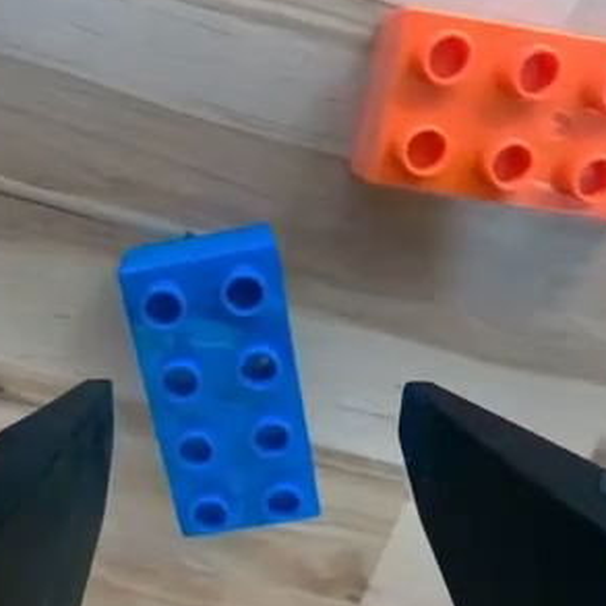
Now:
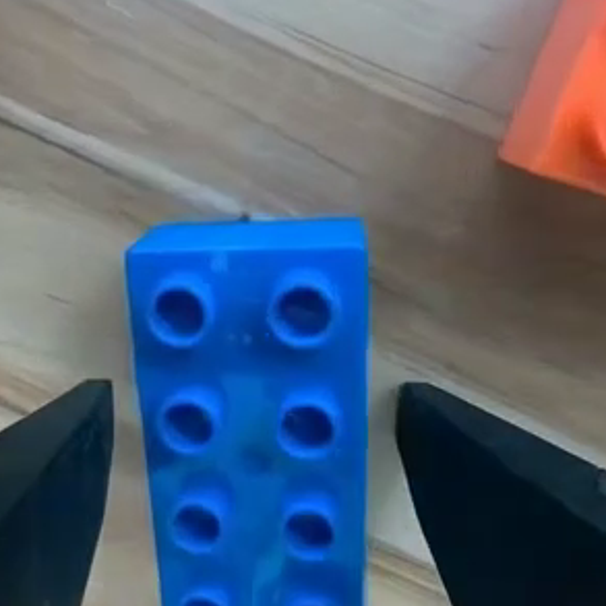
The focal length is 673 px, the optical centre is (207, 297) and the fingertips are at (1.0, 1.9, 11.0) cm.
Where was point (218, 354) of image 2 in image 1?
[192, 331]
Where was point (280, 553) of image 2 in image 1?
[254, 459]
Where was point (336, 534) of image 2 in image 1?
[289, 436]
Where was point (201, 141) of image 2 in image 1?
[148, 186]
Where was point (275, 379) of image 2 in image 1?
[233, 340]
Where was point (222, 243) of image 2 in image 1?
[183, 255]
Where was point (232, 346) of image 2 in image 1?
[201, 324]
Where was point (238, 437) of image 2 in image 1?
[214, 385]
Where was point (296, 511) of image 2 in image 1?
[261, 426]
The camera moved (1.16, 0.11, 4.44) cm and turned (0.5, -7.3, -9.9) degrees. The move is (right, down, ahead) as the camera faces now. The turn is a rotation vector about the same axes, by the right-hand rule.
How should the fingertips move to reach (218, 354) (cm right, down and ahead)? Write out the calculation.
In image 1: (192, 331)
Lens distortion: small
With the camera's turn undone = (192, 331) rotated by (-0.5, 7.3, 9.9) degrees = (271, 341)
Shift in x = 271 - 218 = 53 px
Pixels from centre = 271 - 207 = 64 px
Depth = (focal length * move right - pixels from centre * move ahead) / shift = (673 * 1.16 - 64 * 4.44) / 53 = (780.68 - 284.16) / 53 = 496.52 / 53 = 9.4 cm
Right of the camera = (x - centre x) * depth / focal length = (218 - 207) * 9.4 / 673 = 0.2 cm
Down from the camera = (y - centre y) * depth / focal length = (354 - 297) * 9.4 / 673 = 0.8 cm
From the fingertips = (right, down, depth) - fingertips = (0.2, 0.8, 9.4) - (1.0, 1.9, 11.0) = (-0.8, -1.1, -1.6) cm
Is that point where the fingertips would close? maybe
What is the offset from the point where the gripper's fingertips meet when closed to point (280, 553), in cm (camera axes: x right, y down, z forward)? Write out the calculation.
In image 1: (254, 459)
Lens distortion: small
With the camera's turn undone = (254, 459) rotated by (-0.5, 7.3, 9.9) degrees = (311, 481)
Shift in y = 481 - 553 = -72 px
Pixels from centre = 481 - 297 = 184 px
Depth = (focal length * move down - pixels from centre * move ahead) / shift = (673 * 0.11 - 184 * 4.44) / (-72) = (74.03 - 816.96) / (-72) = -742.93 / (-72) = 10.3 cm
Right of the camera = (x - centre x) * depth / focal length = (280 - 207) * 10.3 / 673 = 1.1 cm
Down from the camera = (y - centre y) * depth / focal length = (553 - 297) * 10.3 / 673 = 3.9 cm
From the fingertips = (right, down, depth) - fingertips = (1.1, 3.9, 10.3) - (1.0, 1.9, 11.0) = (0.1, 2.0, -0.7) cm
Is that point where the fingertips would close? maybe
